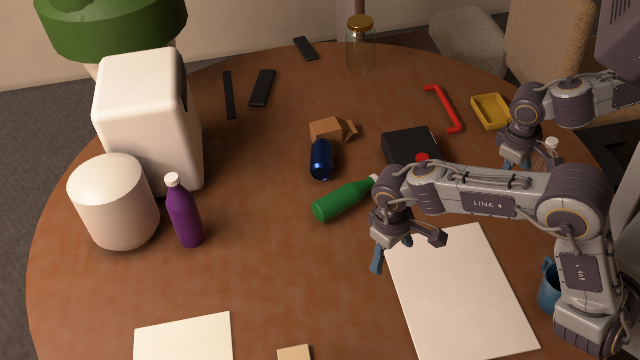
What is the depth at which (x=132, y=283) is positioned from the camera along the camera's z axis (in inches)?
54.78

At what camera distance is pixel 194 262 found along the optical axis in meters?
1.424

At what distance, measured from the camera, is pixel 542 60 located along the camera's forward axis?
208.0cm

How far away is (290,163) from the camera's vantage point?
1654mm

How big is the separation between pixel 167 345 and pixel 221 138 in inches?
27.62

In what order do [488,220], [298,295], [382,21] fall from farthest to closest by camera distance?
[382,21], [488,220], [298,295]

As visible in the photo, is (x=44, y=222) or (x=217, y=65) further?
(x=217, y=65)

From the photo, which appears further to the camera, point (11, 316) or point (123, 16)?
point (11, 316)

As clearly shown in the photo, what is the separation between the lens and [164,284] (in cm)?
138.3

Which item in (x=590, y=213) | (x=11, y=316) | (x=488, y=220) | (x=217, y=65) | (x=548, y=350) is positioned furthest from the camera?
(x=11, y=316)

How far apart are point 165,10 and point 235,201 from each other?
0.628 m

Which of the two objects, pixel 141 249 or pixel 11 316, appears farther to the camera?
pixel 11 316

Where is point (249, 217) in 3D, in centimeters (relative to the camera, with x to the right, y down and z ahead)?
(-18.9, 10.1, 151.7)

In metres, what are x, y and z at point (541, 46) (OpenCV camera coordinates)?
(0.811, -0.489, 2.069)

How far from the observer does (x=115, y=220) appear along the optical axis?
1.355 m

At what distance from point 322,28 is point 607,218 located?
113.92 inches

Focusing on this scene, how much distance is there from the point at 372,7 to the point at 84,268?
2530 millimetres

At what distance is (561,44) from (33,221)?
2346mm

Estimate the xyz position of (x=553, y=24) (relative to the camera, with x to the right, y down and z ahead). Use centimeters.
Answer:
(81.1, -54.0, 196.2)

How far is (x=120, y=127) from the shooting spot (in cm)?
138.6

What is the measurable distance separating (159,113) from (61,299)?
1.675ft

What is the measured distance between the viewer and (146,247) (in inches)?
57.81

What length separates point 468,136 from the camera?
168.5cm
